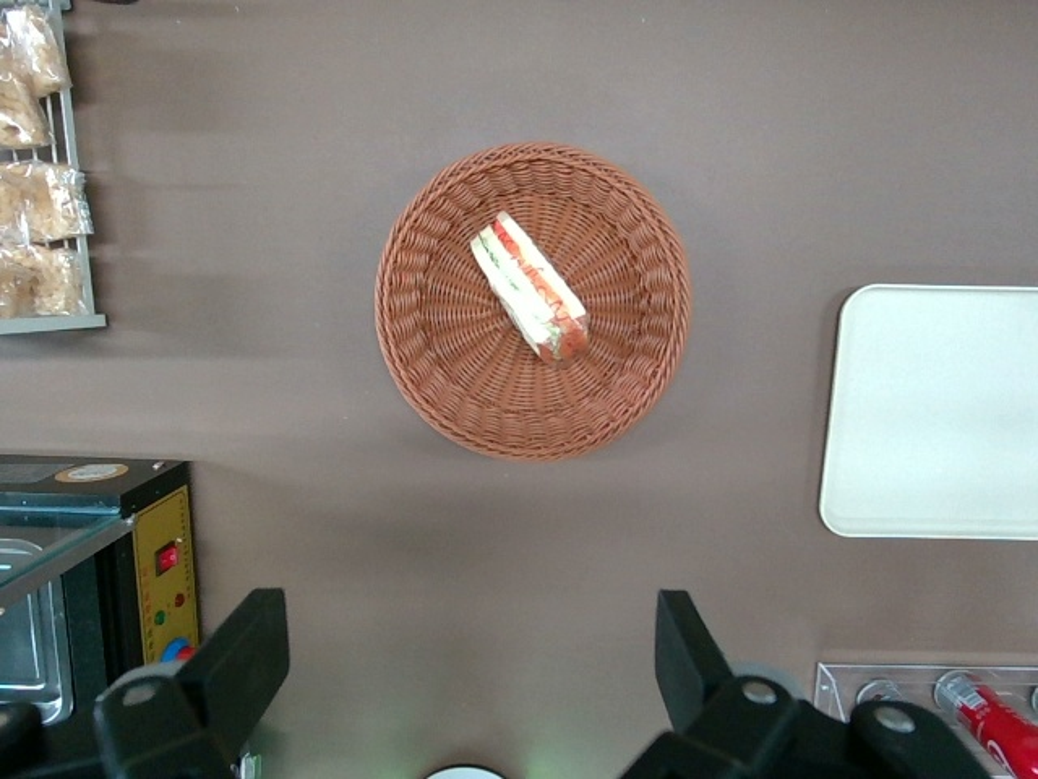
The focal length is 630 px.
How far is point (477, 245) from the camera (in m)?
0.590
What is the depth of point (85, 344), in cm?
64.9
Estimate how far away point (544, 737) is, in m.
0.721
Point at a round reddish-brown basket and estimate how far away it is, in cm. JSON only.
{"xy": [463, 365], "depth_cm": 63.7}
